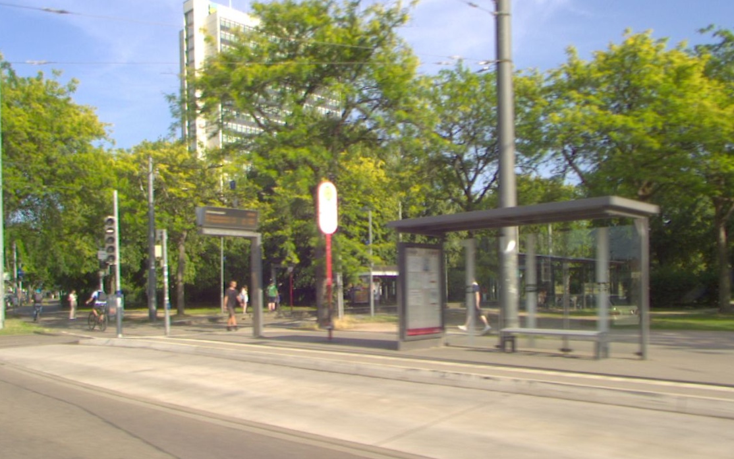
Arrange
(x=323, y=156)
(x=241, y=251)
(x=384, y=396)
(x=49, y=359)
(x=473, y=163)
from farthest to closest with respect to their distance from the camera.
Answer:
(x=241, y=251) > (x=473, y=163) > (x=323, y=156) > (x=49, y=359) > (x=384, y=396)

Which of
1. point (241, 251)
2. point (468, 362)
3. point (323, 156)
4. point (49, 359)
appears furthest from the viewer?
point (241, 251)

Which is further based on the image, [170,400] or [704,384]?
[170,400]

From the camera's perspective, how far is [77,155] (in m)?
31.8

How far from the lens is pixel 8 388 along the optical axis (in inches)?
398

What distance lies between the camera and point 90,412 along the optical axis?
8119mm

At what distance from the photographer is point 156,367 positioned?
12.2 m

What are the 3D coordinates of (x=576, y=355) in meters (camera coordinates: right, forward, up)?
(3.78, 11.74, -2.21)

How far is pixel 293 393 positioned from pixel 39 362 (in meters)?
7.43

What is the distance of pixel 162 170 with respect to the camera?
3541 centimetres

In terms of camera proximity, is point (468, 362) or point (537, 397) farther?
point (468, 362)

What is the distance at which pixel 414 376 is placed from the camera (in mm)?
9732

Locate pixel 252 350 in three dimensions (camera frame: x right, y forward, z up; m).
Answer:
(-2.33, 12.85, -2.36)

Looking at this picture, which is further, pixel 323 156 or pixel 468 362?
pixel 323 156

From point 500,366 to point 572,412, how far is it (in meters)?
2.83

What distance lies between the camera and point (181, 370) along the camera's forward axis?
11652 mm

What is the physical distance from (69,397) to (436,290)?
7271 millimetres

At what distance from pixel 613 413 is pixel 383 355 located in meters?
5.23

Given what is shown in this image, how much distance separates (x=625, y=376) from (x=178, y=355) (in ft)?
30.1

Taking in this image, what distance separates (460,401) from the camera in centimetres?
811

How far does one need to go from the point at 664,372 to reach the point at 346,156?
13.4 m

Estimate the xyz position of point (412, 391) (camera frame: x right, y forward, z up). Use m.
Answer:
(0.64, 8.94, -2.18)

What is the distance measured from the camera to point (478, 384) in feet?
29.3
